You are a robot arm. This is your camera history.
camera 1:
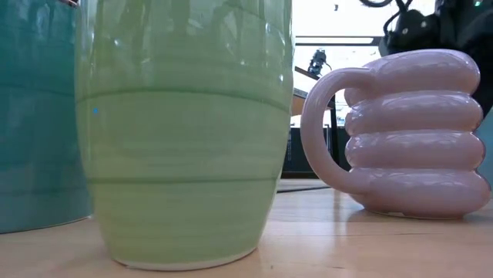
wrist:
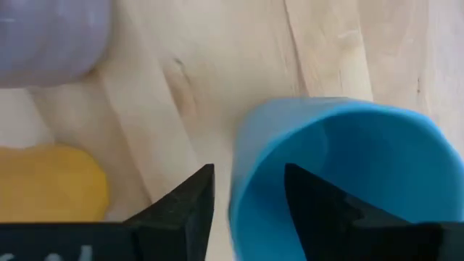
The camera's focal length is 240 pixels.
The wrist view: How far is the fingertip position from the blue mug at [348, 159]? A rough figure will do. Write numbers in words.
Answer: Six centimetres
